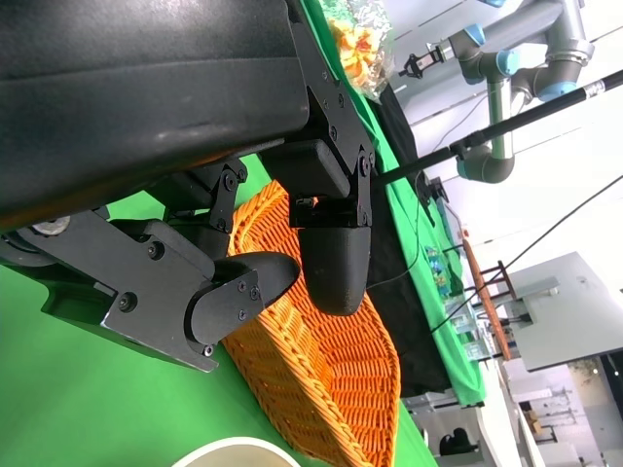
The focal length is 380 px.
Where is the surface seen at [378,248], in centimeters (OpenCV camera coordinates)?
(14.1, 3.4, 90.3)

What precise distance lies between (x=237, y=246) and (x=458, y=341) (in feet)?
2.771

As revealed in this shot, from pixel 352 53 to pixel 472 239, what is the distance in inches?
57.88

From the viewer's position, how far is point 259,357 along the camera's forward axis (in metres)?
0.328

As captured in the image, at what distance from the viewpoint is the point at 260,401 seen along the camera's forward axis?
358 millimetres

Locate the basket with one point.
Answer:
(331, 380)

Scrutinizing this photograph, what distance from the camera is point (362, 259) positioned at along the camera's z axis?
13.4 centimetres

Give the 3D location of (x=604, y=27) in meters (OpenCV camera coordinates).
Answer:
(1.136, -0.818, 1.496)

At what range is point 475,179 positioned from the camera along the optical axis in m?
1.457

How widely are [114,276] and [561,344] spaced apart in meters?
1.464

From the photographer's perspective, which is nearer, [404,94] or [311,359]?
[311,359]

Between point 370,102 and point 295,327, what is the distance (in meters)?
0.730

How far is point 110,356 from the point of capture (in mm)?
255

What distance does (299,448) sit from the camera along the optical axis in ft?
1.209

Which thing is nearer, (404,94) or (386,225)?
(386,225)

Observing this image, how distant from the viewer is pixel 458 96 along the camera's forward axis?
1699 millimetres

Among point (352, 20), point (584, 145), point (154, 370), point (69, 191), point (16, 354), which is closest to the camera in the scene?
point (69, 191)

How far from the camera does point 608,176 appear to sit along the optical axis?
1.763m
